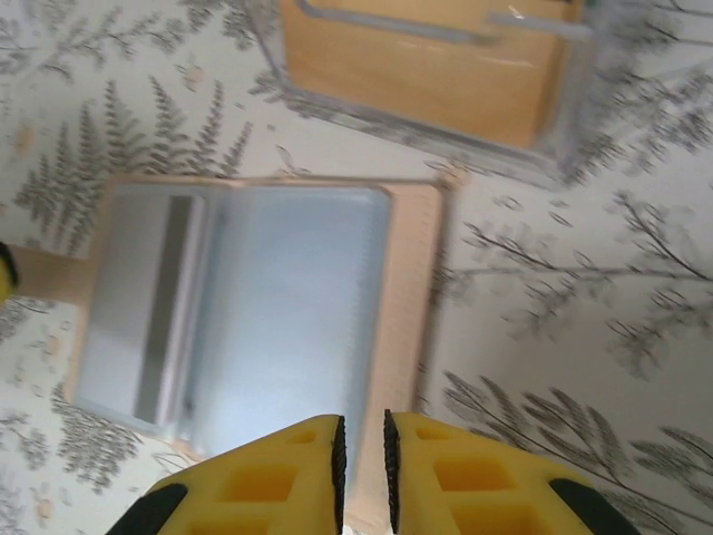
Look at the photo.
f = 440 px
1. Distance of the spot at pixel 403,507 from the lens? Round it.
7 cm
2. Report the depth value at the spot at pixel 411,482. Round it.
6 cm
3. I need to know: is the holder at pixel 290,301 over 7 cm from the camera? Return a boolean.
true
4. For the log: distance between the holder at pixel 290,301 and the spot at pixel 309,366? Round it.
2 cm
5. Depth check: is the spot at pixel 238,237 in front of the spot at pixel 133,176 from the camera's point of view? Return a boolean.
true
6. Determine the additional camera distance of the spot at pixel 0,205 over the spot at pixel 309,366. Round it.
10 cm
